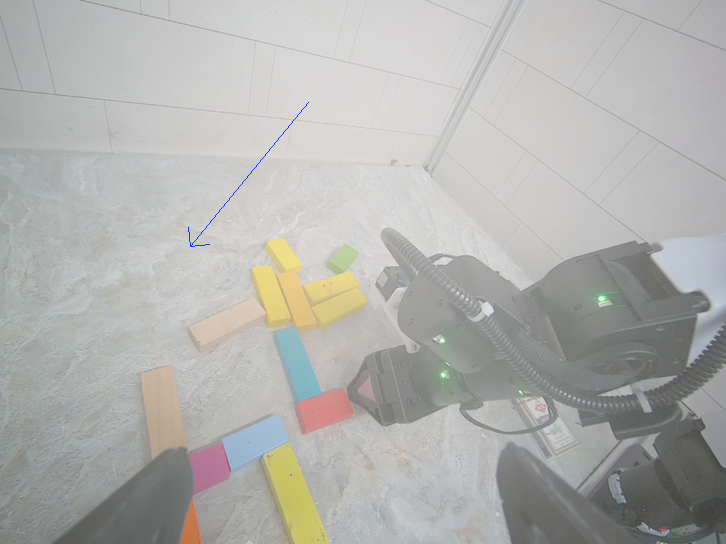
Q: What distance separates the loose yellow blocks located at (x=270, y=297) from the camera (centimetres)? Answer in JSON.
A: {"value_cm": 44.6}
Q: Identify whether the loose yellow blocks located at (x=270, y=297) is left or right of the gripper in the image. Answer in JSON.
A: {"value": "left"}
